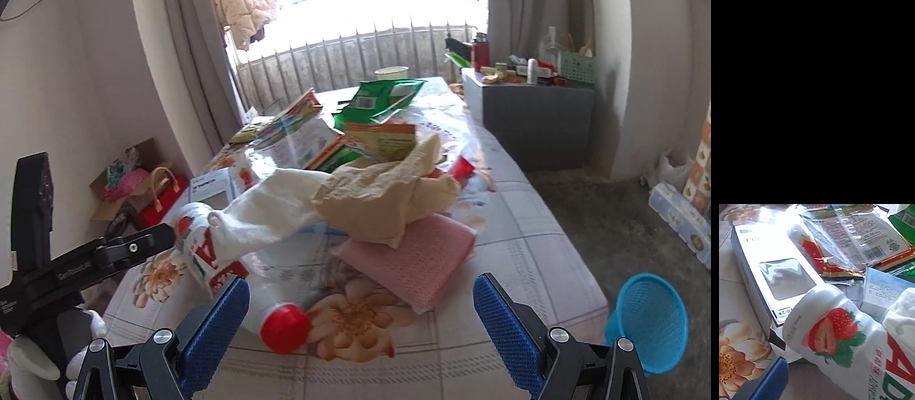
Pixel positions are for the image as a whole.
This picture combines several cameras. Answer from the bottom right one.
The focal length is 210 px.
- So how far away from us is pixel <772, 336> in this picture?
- Approx. 20.6 cm.
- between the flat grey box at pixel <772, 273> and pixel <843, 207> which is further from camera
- Pixel <843, 207>.
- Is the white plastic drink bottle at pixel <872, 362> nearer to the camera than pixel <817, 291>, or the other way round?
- The white plastic drink bottle at pixel <872, 362>.
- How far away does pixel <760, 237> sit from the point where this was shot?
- Approx. 29.5 cm.
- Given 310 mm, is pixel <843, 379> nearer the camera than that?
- Yes.
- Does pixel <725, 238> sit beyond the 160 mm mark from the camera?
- Yes.
